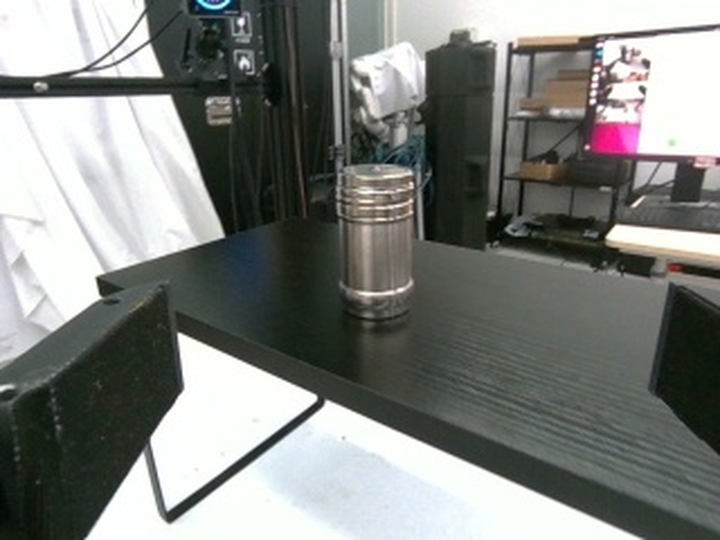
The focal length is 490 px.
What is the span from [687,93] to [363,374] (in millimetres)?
1514

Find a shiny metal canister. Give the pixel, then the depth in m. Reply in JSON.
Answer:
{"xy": [376, 241], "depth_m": 0.255}

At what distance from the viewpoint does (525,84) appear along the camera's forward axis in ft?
10.076

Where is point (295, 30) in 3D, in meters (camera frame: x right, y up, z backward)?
(-0.174, 0.651, -1.326)

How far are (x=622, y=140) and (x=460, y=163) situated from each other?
100.3 cm

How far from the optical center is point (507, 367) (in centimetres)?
22.1

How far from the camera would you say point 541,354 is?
0.232 metres

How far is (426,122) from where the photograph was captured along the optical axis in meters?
2.474

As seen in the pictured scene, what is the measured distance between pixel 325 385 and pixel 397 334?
1.96 inches

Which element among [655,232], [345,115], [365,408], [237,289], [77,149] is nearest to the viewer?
[365,408]

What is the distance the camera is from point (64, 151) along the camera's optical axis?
1623 millimetres

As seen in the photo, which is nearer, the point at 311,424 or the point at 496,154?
the point at 311,424

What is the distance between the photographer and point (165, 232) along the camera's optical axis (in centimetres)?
187.7

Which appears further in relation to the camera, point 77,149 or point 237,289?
point 77,149

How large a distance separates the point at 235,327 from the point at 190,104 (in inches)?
74.91

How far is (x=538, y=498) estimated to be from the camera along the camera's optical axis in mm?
419

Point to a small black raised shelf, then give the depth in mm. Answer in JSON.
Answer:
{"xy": [523, 347], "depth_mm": 238}

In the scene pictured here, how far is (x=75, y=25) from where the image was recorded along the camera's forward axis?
1.650 meters

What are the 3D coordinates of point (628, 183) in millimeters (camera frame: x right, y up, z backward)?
(1555, 501, -2785)
